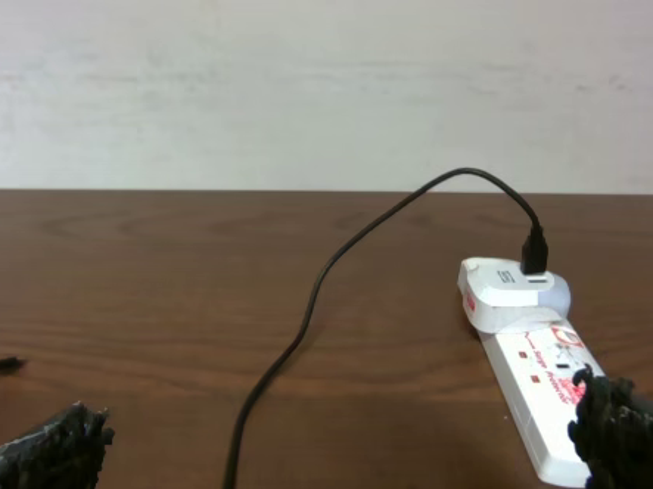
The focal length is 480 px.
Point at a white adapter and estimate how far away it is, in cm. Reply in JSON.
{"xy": [518, 304], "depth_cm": 32.4}
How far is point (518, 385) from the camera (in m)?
0.30
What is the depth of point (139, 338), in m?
0.37
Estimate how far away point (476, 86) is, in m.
0.55
